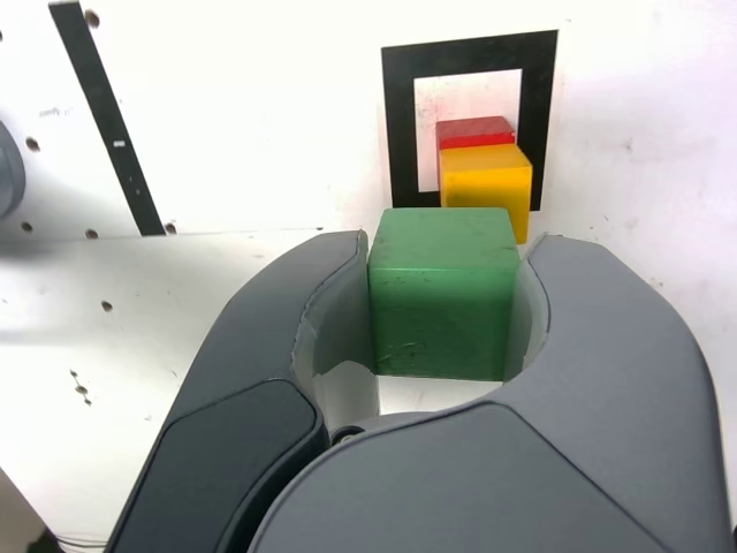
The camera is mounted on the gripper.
The estimated depth of pixel 48,216 from the camera is 13 inches.
The z-distance from the camera to pixel 197,211 is 13 inches.
The scene depth at pixel 228,201 is 12 inches.
Along the camera's viewing axis, pixel 623,137 is 11 inches out.
In terms of distance to the camera, between pixel 20,53 and pixel 135,270 the larger belongs to pixel 135,270.
Pixel 158,247 is at a depth of 13 inches.
